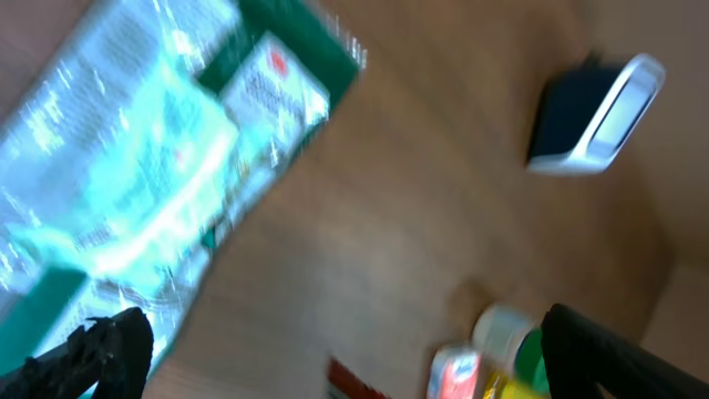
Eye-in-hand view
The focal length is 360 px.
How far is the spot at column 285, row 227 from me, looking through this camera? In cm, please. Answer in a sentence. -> The spot at column 285, row 227 sits about 27.3cm away.
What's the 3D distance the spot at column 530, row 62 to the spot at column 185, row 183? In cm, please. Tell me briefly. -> 38.0cm
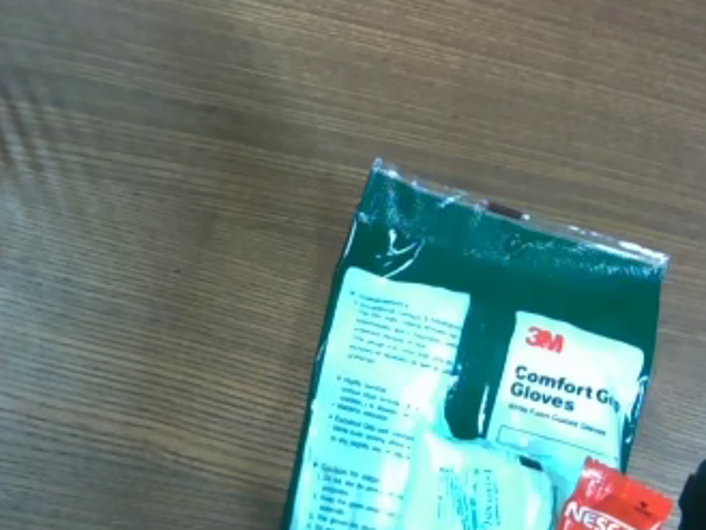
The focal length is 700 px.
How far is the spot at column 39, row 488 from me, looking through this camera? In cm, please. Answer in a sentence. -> The spot at column 39, row 488 sits about 25.3cm away.
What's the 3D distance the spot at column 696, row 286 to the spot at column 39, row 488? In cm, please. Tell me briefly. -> 29.0cm
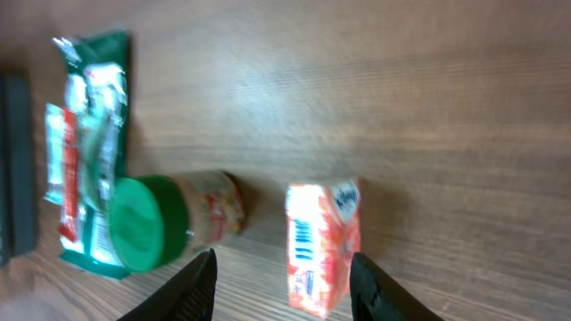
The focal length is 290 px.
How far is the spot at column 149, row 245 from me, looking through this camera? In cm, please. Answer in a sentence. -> The spot at column 149, row 245 sits about 18.6cm away.
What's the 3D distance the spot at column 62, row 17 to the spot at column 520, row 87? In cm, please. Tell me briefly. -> 54.7cm
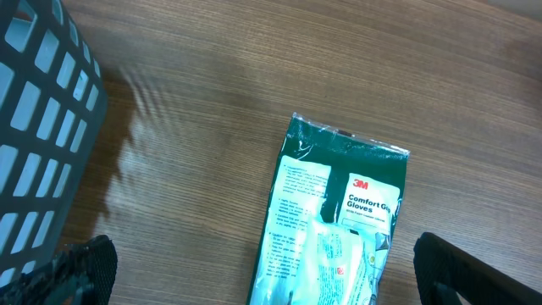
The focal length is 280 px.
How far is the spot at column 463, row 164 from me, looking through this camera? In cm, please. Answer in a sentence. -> The spot at column 463, row 164 sits about 32.2cm away.
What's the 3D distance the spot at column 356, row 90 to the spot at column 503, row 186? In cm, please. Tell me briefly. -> 21.0cm
